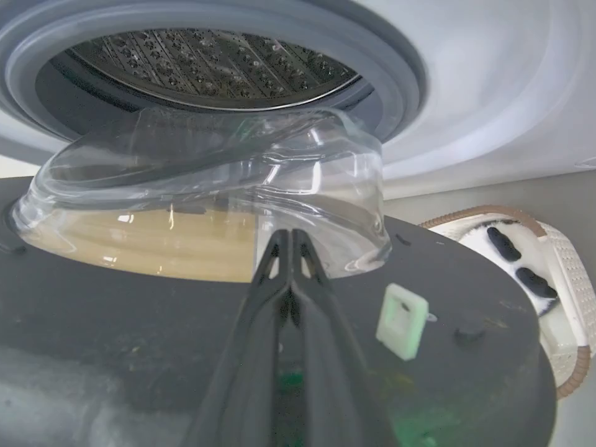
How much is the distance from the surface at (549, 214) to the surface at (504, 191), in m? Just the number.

0.069

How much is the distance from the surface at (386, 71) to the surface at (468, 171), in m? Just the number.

0.248

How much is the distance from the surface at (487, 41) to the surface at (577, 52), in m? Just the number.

0.040

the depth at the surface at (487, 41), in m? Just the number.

0.155

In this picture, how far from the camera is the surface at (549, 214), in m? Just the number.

0.459

